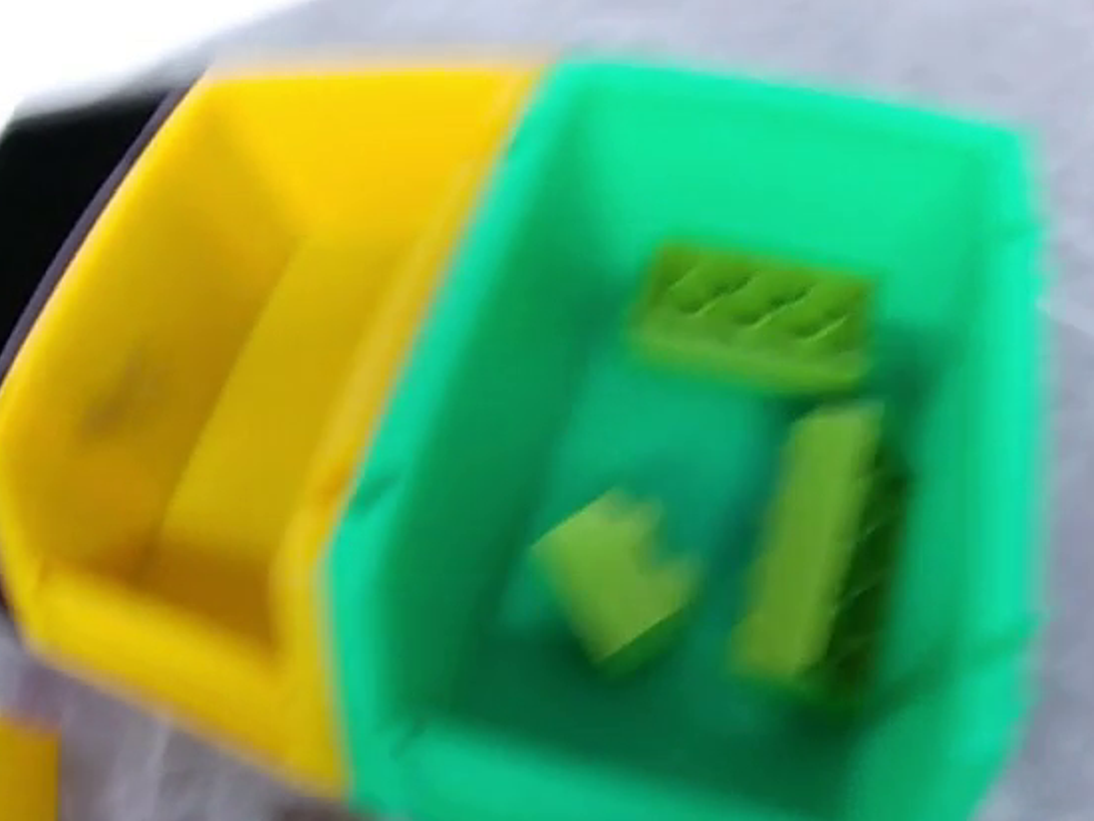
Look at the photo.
The longest measurement of the green brick @ [762, 323] is around 6.1 cm.
